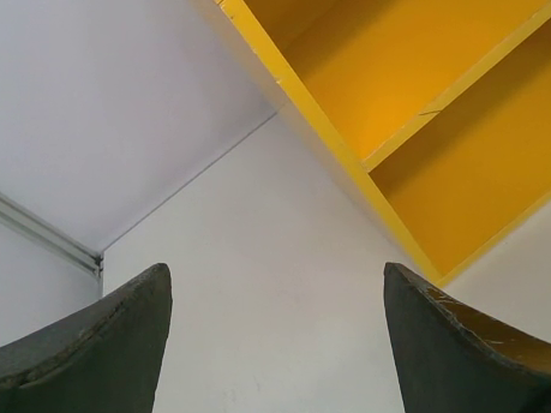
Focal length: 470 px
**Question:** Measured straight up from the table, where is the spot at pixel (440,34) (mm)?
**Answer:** Approximately 191 millimetres

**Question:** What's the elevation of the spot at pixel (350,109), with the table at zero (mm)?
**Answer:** Approximately 192 millimetres

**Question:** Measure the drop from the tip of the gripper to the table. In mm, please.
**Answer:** Approximately 307 millimetres

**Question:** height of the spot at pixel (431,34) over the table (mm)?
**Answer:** Approximately 192 millimetres

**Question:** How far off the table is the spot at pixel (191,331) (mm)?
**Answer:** Approximately 0 millimetres

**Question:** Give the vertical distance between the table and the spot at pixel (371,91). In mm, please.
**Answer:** Approximately 191 millimetres

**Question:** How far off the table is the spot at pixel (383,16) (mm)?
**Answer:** Approximately 192 millimetres

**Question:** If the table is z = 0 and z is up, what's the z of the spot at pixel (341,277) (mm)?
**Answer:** Approximately 0 millimetres

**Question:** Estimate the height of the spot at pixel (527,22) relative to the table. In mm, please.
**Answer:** Approximately 190 millimetres

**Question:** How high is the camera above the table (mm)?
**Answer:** Approximately 410 millimetres

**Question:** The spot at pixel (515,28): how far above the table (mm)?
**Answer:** Approximately 191 millimetres

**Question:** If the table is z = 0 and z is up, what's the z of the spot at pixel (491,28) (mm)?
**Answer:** Approximately 191 millimetres

